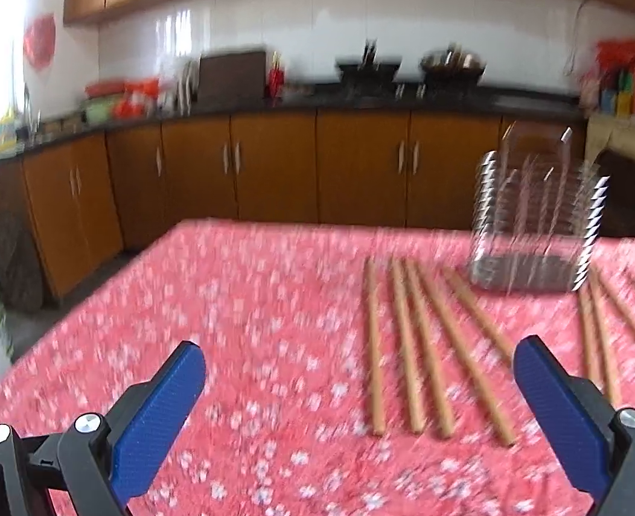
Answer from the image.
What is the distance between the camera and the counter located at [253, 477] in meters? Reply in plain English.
Looking through the camera, the counter located at [253, 477] is about 0.2 metres away.
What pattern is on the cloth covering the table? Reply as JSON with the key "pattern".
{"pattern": "floral"}
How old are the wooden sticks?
Can't tell from the photo.
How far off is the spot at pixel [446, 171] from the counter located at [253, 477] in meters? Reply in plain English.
Between the counter located at [253, 477] and the spot at pixel [446, 171], the distance is 1.4 metres.
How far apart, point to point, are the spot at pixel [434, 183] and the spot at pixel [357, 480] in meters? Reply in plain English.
The direct distance between the spot at pixel [434, 183] and the spot at pixel [357, 480] works out to 1.4 metres.
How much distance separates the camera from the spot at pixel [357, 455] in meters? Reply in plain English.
The spot at pixel [357, 455] has a depth from the camera of 0.2 metres.
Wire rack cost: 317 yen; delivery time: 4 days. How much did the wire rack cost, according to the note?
317 yen
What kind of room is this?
It looks like a kitchen, with cupboards and a dark worktop along the walls.
